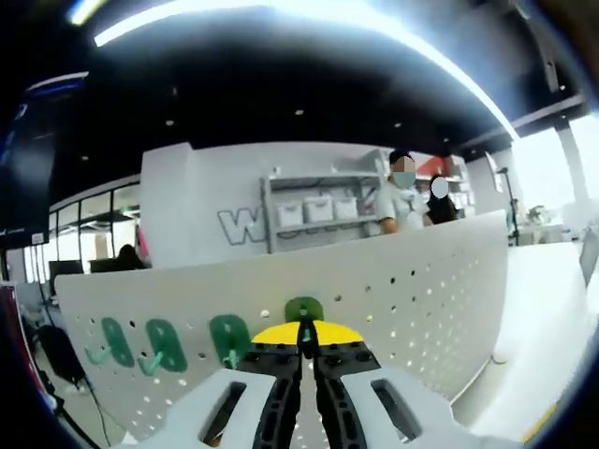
In this image, the depth of the white perforated pegboard located at column 421, row 290 is roughly 0.5 feet.
Between point column 190, row 243 and the green plastic hook located at column 304, row 311, the nearer to the camera turns out to be the green plastic hook located at column 304, row 311.
Checking point column 284, row 152 against point column 334, row 222, the one with less depth is point column 334, row 222.
The camera sees point column 306, row 224 at a depth of 6.9 feet.
Point column 413, row 259 is at a depth of 0.5 feet.
Seen from the camera, point column 171, row 236 lies at a depth of 6.7 feet.
The distance separating the green plastic hook located at column 304, row 311 and the white perforated pegboard located at column 421, row 290 is roughly 0.4 feet.
A string stretched from point column 334, row 222 to point column 413, row 259 would measure 6.8 feet.
